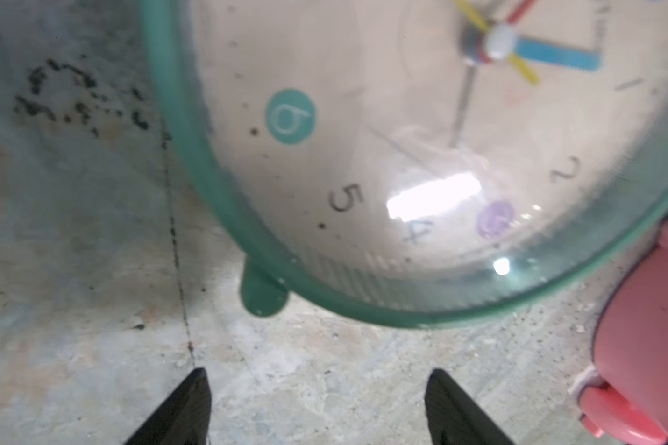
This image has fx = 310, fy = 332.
The gripper needs to line up with the big teal alarm clock; what side-to-side move does that take (centimeters)?
=> right 3.1
Q: Based on the wrist camera image, which vertical direction must the end effector shift to point directly at the big teal alarm clock?
=> up
how far forward along the gripper's pointing direction is the big teal alarm clock relative to the finger tips
Report lengths in centimeters. Just the number.
=> 1.4
